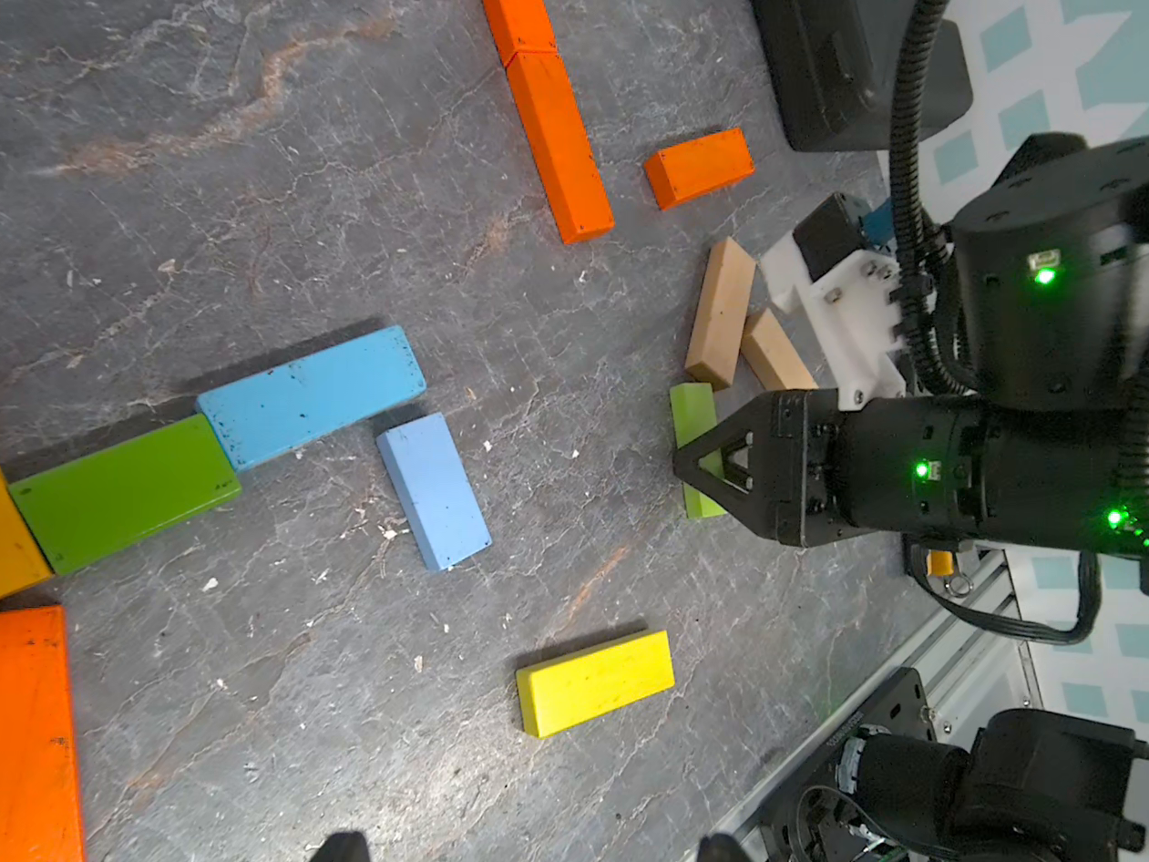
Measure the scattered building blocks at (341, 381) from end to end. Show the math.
True size ≈ 8.4 cm
Edges: (216, 436), (411, 351)
Size in pixels = √((411 − 216)² + (436 − 351)²) = 213 px
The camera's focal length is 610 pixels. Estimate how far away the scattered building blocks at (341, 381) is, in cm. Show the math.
Depth = focal length × true size / size in pixels = 610 × 8.4 / 213 = 24.1 cm
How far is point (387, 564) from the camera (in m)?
0.263
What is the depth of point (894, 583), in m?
0.479
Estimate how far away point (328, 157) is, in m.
0.266
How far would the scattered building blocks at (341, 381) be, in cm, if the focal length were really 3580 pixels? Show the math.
Depth = focal length × true size / size in pixels = 3580 × 8.4 / 213 = 141.2 cm
